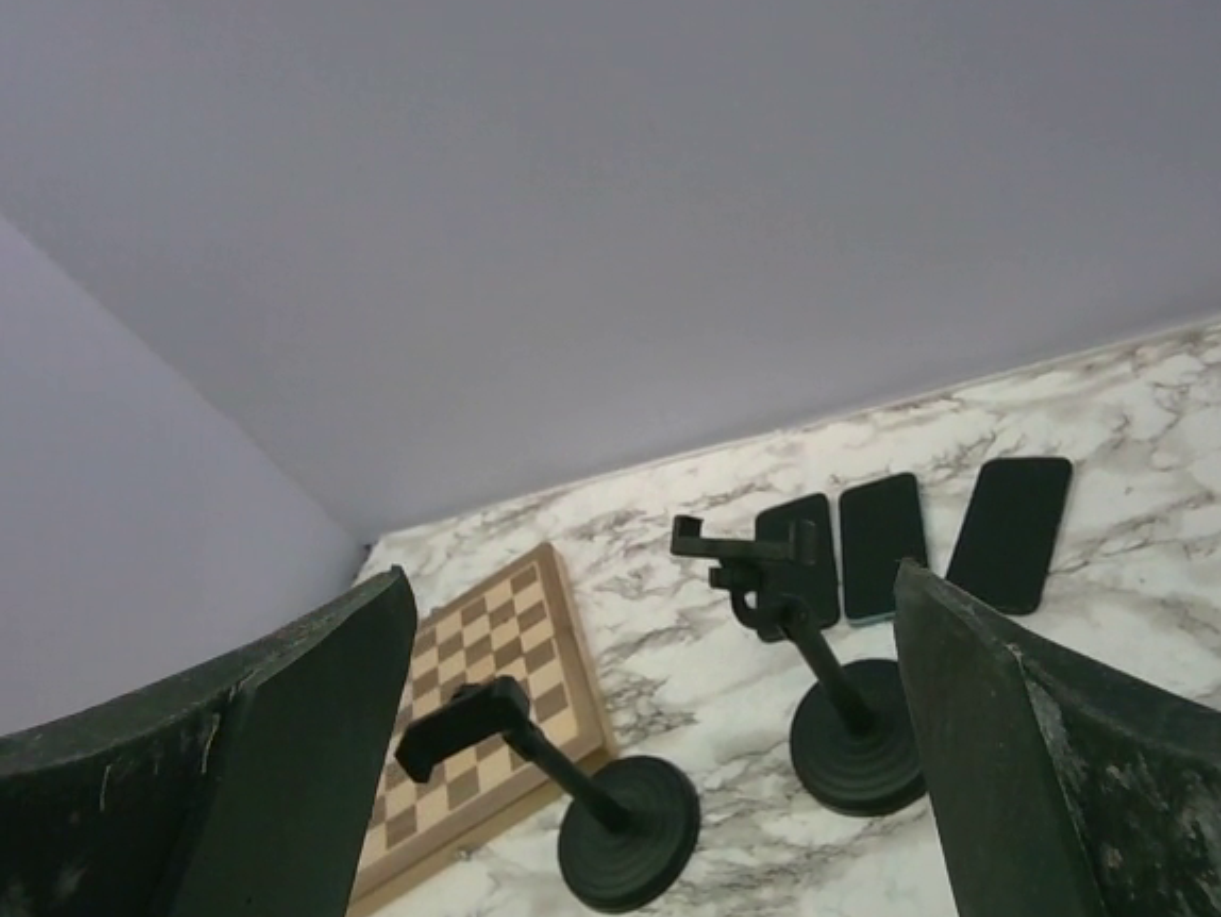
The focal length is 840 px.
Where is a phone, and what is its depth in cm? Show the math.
Location: (1009, 535)
Edge pixels: (964, 517), (1057, 542)
Apparent size = √((1057 − 964)² + (542 − 517)²) = 96 px
Actual size ≈ 7.3 cm
Depth = focal length × actual size / apparent size = 840 × 7.3 / 96 = 63.9 cm
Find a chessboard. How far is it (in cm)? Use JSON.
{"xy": [513, 626], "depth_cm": 80.1}
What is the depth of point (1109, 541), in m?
0.59
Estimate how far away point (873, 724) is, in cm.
55.9
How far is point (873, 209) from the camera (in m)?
0.70
